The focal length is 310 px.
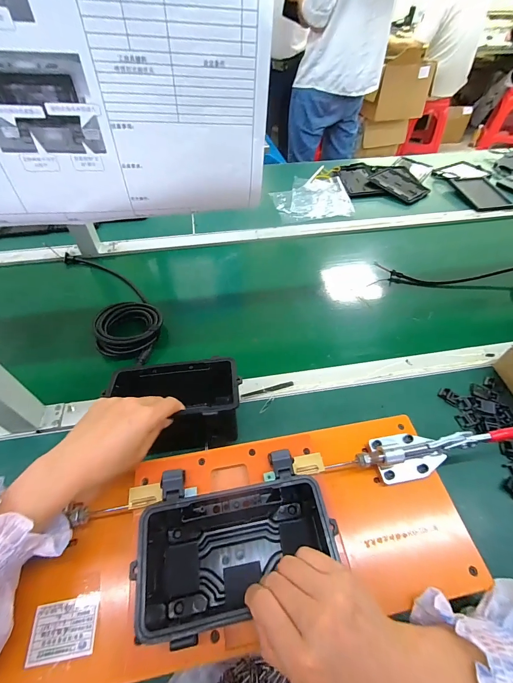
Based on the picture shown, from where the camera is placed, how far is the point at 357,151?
2.38m

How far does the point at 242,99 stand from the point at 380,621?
0.39 metres

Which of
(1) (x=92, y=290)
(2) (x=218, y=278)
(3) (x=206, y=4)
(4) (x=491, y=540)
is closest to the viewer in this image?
(3) (x=206, y=4)

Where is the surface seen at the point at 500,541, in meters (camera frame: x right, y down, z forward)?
(0.306, 0.251, 0.386)

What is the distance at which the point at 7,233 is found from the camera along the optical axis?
0.81 meters

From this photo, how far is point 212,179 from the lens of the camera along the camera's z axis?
0.842 ft

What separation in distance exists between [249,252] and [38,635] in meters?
1.67

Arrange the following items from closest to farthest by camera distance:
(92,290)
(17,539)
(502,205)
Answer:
(17,539)
(92,290)
(502,205)

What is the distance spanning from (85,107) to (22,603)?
1.335 feet

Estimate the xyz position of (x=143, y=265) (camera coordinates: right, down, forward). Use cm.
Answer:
(-60.2, -40.5, 163.6)

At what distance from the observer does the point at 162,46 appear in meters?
0.19

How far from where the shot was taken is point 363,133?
2.28 m

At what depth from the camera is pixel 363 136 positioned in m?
2.30

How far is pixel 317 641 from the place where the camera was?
0.20 meters

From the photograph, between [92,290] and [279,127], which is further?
[279,127]

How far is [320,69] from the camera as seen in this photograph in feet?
4.07

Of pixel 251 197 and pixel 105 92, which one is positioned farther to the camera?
pixel 251 197

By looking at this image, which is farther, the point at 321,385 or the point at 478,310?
the point at 478,310

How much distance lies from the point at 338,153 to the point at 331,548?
1.78 metres

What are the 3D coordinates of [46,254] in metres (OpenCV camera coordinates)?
(-0.493, -0.204, 0.721)

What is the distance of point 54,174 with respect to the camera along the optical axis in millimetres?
240

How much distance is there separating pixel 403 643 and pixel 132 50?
0.44 m

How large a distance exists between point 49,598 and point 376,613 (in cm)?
29.0
